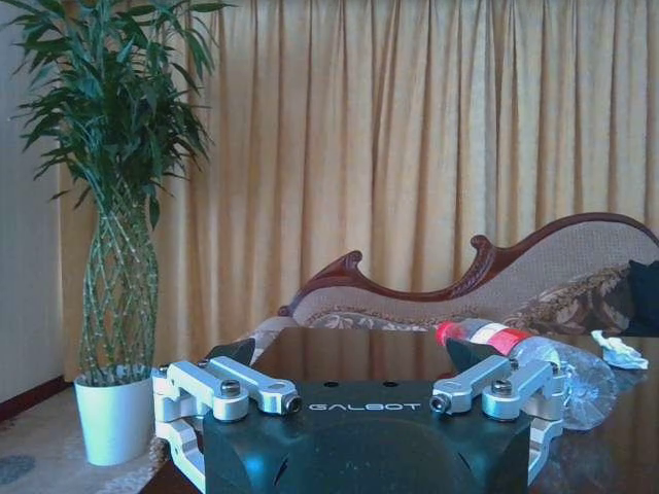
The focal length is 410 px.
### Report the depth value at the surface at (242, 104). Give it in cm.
Approximately 230.3 cm

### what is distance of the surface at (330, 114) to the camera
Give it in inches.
Approximately 90.5 in

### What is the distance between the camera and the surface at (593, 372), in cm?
Approximately 31.7 cm

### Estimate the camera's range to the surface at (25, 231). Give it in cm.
Approximately 213.7 cm

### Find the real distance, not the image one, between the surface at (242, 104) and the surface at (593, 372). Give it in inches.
Approximately 91.2 in

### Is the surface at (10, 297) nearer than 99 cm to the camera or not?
No

